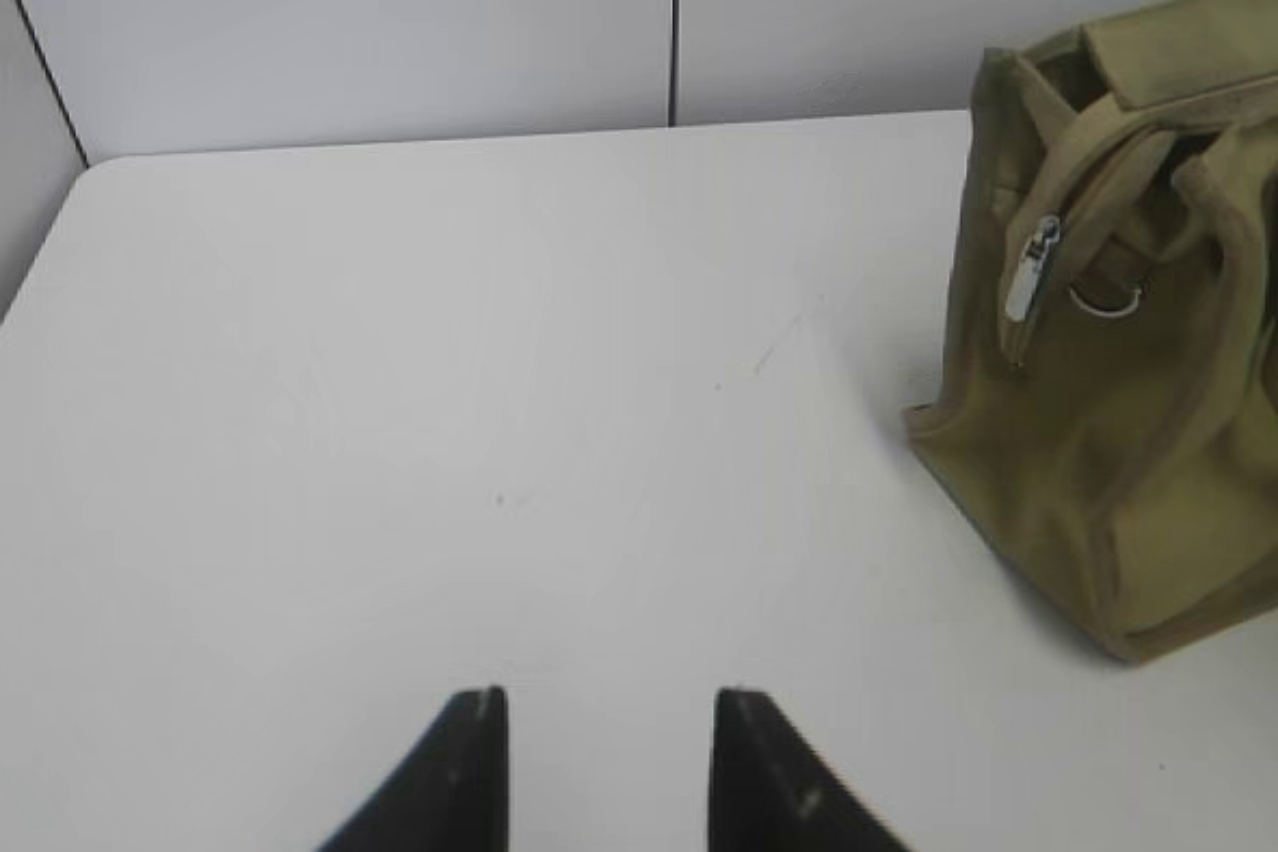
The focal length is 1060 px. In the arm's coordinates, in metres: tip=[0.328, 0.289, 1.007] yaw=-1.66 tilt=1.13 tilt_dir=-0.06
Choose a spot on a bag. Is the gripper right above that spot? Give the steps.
Bag: pixel (1127, 325)
Where the gripper would land: below the picture
Offset right in the picture ≈ 0.173 m
Offset up in the picture ≈ 0.235 m
Picture right, in the arm's axes = (cos(yaw), sin(yaw)) = (cos(-1.66), sin(-1.66)) = (-0.089, -0.996)
Picture up, in the arm's axes = (-sin(yaw), cos(yaw)) = (0.996, -0.089)
Move = offset right · picture right + offset up · picture up = 0.173 · (-0.089, -0.996) + 0.235 · (0.996, -0.089) = (0.219, -0.193) m
Goal = tip + move = (0.328, 0.289) + (0.219, -0.193) = (0.547, 0.096) m
Length of the move = √(0.219² + (-0.193)²) = 0.292 m
Lined up (within 0.02 m)? 0.292 ≥ 0.02, so no
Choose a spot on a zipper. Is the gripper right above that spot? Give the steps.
Zipper: pixel (1106, 182)
Where the gripper would land: below the picture
Offset right in the picture ≈ 0.155 m
Offset up in the picture ≈ 0.246 m
Picture right, in the arm's axes = (cos(yaw), sin(yaw)) = (cos(-1.66), sin(-1.66)) = (-0.089, -0.996)
Picture up, in the arm's axes = (-sin(yaw), cos(yaw)) = (0.996, -0.089)
Move = offset right · picture right + offset up · picture up = 0.155 · (-0.089, -0.996) + 0.246 · (0.996, -0.089) = (0.231, -0.176) m
Goal = tip + move = (0.328, 0.289) + (0.231, -0.176) = (0.559, 0.113) m
Length of the move = √(0.231² + (-0.176)²) = 0.290 m
Lined up (within 0.02 m)? 0.290 ≥ 0.02, so no
